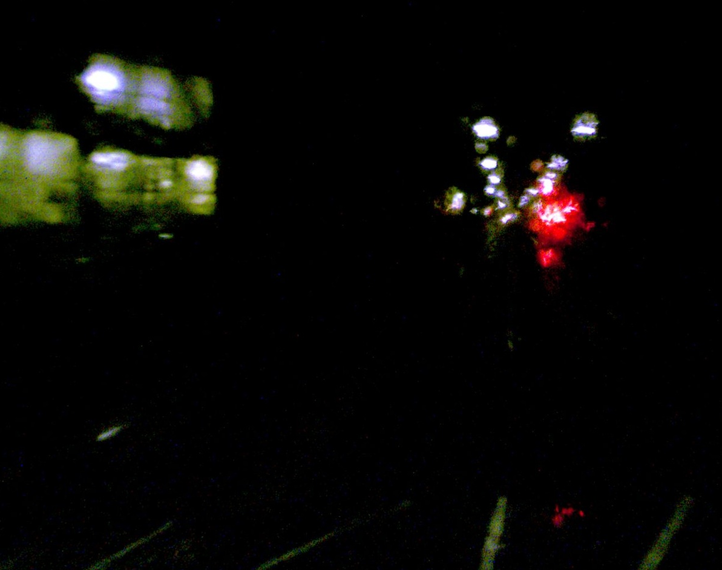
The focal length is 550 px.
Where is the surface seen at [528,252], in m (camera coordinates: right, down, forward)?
(7.33, -1.28, 22.38)

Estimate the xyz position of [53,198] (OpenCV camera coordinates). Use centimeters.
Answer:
(-843, -267, 1895)

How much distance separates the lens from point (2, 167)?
57.3 ft

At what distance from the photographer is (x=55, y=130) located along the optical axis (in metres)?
18.1

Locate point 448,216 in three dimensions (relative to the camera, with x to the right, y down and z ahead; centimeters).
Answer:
(974, -692, 5588)

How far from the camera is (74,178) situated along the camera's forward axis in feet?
61.8

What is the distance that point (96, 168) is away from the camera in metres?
19.0

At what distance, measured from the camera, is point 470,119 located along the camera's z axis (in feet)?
79.5

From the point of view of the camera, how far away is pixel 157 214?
2215 centimetres

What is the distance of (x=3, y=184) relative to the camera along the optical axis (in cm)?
1752

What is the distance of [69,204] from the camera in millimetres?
18725

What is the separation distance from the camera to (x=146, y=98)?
78.9ft
